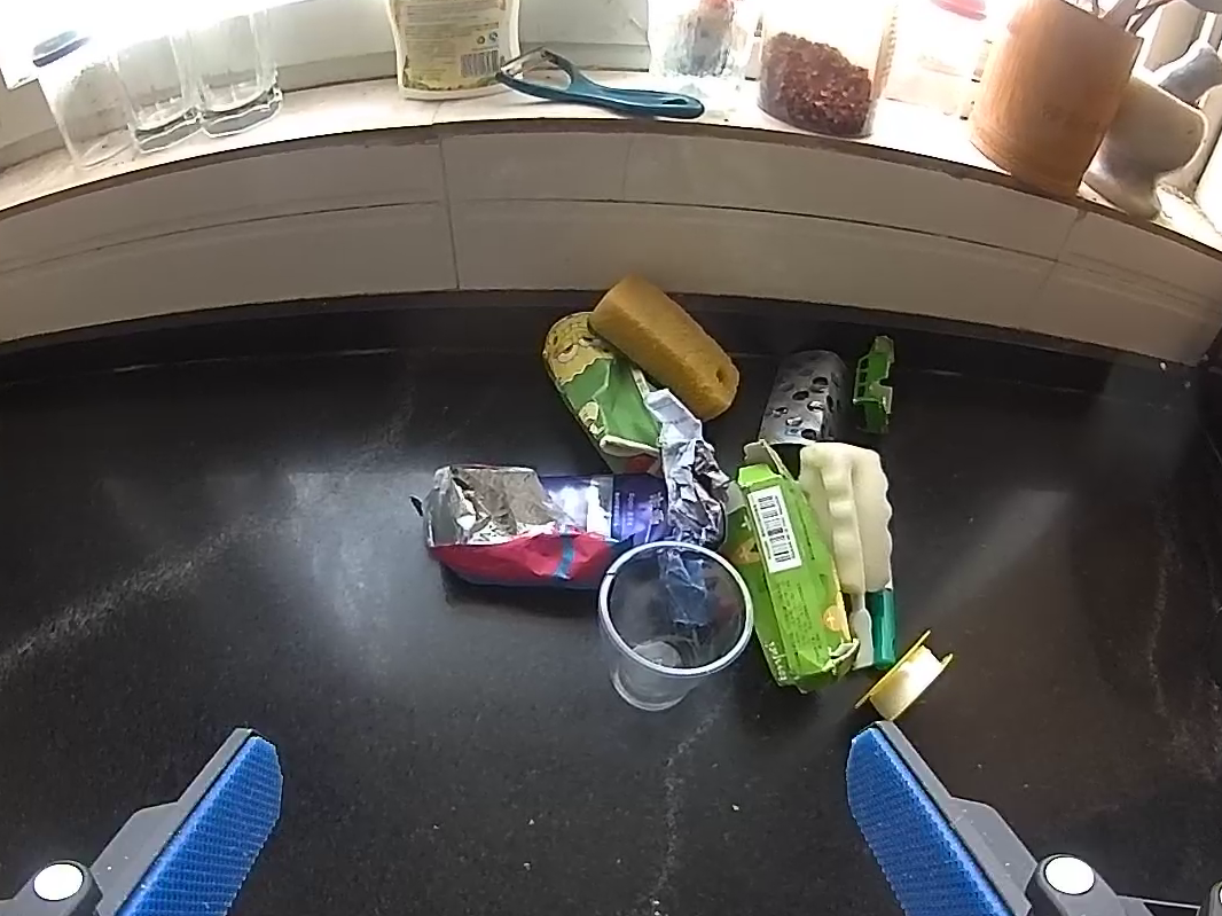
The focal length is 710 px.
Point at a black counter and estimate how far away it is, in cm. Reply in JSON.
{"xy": [326, 881], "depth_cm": 30.5}
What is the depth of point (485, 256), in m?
0.45
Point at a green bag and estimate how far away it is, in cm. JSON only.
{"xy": [606, 388], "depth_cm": 40.7}
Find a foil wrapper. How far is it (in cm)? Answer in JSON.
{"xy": [543, 531], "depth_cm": 36.8}
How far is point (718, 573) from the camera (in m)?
0.35
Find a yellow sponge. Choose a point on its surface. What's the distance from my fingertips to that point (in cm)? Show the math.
Where the fingertips would meet: pixel (553, 719), depth ~ 13.1 cm
Yellow sponge: pixel (670, 347), depth ~ 40.9 cm
Ahead = object depth - fingertip depth = 40.9 - 13.1 = 27.8 cm
Right of the fingertips ~ 6.9 cm
Down from the fingertips ~ -14.7 cm
Distance = sqrt(ahead**2 + right**2 + down**2) = sqrt(27.8**2 + 6.9**2 + (-14.7)**2) = 32.2 cm
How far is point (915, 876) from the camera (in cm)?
8.4
